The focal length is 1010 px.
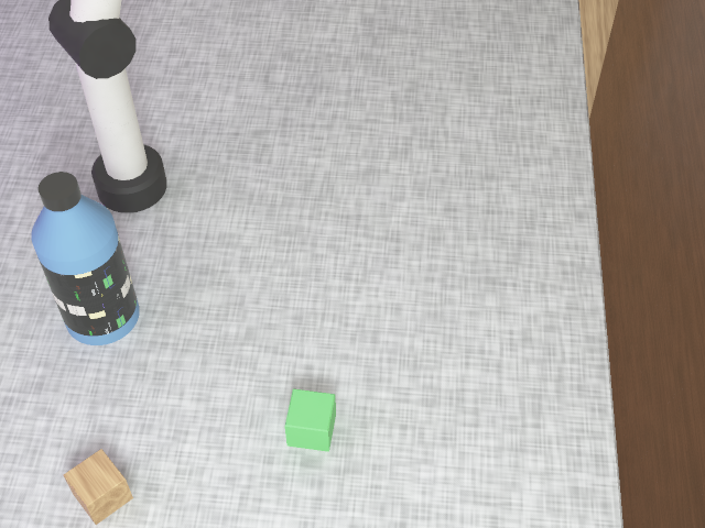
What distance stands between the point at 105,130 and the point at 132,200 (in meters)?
0.08

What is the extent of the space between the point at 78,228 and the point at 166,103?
0.33 m

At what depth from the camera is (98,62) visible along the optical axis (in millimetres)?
831

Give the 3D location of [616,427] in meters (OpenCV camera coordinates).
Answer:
(0.468, 0.290, 1.792)

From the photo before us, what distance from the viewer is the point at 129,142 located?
925 millimetres

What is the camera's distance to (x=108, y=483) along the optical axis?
0.76 meters

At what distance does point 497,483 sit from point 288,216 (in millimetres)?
333

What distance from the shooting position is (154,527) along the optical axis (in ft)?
2.55

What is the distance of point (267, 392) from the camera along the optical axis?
853mm

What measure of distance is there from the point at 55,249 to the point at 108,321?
3.92 inches

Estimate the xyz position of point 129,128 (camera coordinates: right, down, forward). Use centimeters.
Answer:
(-20.3, -12.4, 91.3)

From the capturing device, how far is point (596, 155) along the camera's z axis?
2.17 meters

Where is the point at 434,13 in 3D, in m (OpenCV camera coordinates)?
(0.095, -0.290, 1.165)

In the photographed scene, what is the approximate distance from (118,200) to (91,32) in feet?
0.65

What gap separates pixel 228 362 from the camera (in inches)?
34.31

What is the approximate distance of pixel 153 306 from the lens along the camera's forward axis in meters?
0.91

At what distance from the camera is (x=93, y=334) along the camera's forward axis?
2.852 feet

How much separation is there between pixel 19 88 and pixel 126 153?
0.779 feet
